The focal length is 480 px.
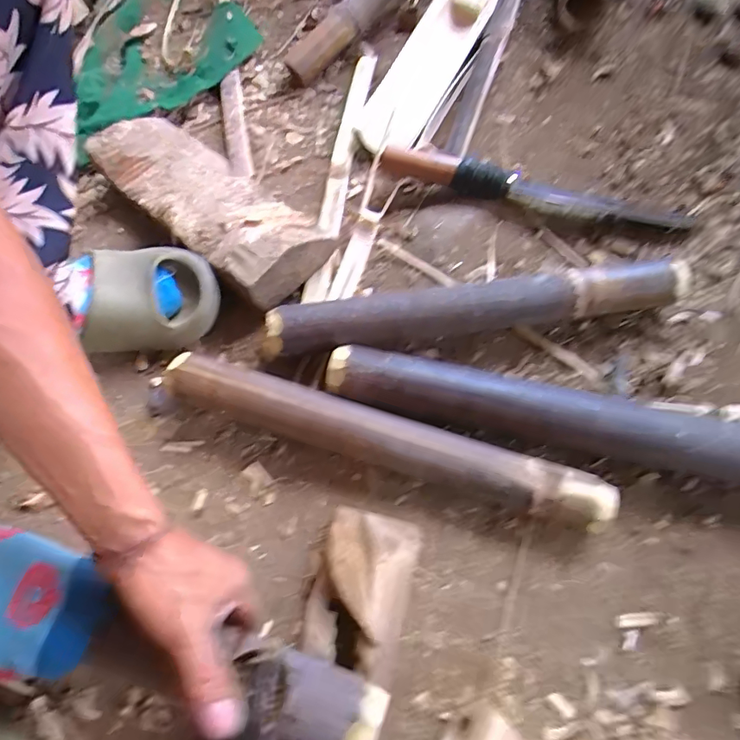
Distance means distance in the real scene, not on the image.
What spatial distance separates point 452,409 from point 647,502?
0.596ft

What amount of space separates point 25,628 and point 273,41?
72.6 centimetres

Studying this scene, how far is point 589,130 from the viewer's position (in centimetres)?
57.7

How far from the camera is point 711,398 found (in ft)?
1.425

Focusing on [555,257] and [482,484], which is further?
[555,257]

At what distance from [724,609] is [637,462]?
0.119 meters

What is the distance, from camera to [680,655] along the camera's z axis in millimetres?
361

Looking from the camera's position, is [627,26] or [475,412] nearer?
[475,412]

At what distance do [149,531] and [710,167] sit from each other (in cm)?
66.6

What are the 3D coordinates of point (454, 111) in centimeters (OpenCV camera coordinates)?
(10.0, -30.7, 57.3)

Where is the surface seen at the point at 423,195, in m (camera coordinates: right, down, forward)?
(0.060, -0.196, 0.543)

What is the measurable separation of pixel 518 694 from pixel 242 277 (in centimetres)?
40.5

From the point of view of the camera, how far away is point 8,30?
1.035 ft

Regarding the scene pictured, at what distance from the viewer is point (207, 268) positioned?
479 millimetres

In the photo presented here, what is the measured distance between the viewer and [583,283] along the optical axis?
0.437m

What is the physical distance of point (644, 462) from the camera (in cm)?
40.4

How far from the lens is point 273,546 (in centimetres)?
40.9

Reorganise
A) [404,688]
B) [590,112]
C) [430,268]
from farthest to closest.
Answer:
[590,112] → [430,268] → [404,688]

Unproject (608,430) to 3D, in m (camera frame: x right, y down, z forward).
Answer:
(0.192, 0.049, 0.388)

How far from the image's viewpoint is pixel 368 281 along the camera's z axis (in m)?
0.504

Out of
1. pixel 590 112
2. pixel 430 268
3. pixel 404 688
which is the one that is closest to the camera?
pixel 404 688

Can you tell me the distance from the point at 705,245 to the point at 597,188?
0.428 ft

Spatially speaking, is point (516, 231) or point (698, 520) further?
point (516, 231)
